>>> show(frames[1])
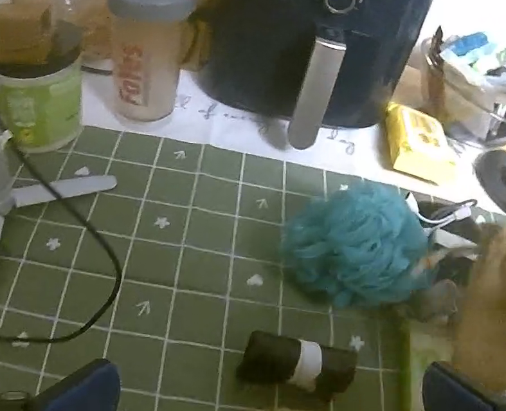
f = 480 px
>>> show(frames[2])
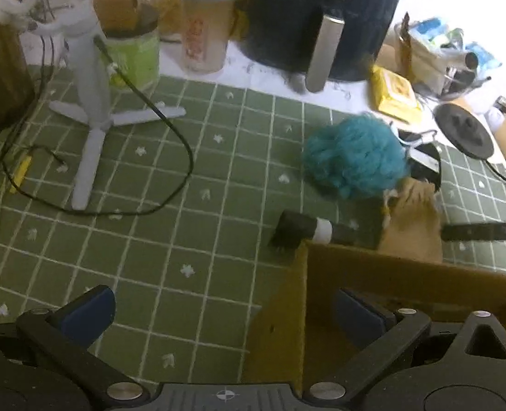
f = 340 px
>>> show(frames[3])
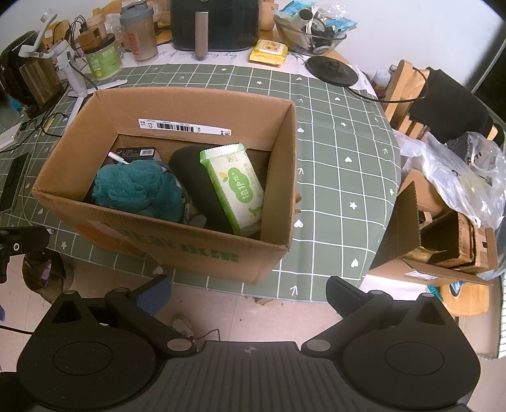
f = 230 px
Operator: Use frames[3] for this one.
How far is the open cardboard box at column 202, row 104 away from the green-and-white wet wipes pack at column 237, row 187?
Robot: I'd say 4 in.
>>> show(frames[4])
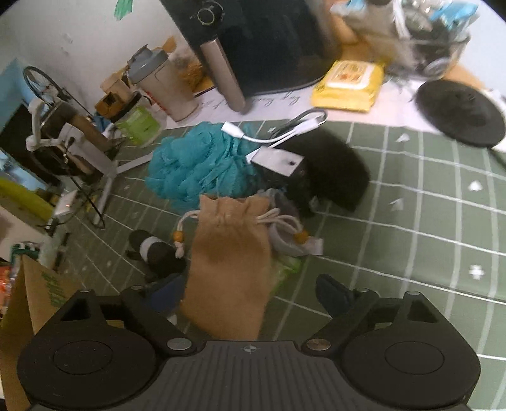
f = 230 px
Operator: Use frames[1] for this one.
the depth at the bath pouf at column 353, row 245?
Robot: It's roughly 14 in from the lens.
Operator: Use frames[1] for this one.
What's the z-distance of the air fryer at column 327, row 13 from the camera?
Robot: About 19 in from the camera.
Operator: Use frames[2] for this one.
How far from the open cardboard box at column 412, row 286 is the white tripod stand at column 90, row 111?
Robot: It's about 16 in.
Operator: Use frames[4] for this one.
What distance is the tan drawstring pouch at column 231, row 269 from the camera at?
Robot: Approximately 8 in.
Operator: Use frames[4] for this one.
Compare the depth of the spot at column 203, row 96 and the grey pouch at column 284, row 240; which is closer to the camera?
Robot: The closer one is the grey pouch at column 284, row 240.
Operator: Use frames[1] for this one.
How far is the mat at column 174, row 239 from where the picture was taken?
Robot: I'd estimate 18 in.
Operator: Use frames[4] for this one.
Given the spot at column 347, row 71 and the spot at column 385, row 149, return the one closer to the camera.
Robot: The spot at column 385, row 149 is nearer.
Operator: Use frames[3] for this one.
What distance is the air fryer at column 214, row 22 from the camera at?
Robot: It's 18 in away.
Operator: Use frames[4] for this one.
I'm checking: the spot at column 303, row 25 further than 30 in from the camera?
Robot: no
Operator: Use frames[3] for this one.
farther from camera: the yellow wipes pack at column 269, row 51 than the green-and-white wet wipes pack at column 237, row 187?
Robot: yes
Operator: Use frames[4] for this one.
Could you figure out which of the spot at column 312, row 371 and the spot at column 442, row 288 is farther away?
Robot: That's the spot at column 442, row 288.
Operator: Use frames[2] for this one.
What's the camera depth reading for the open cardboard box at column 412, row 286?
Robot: The open cardboard box at column 412, row 286 sits about 9 in away.
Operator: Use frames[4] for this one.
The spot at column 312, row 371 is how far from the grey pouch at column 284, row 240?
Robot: Just about 6 in.
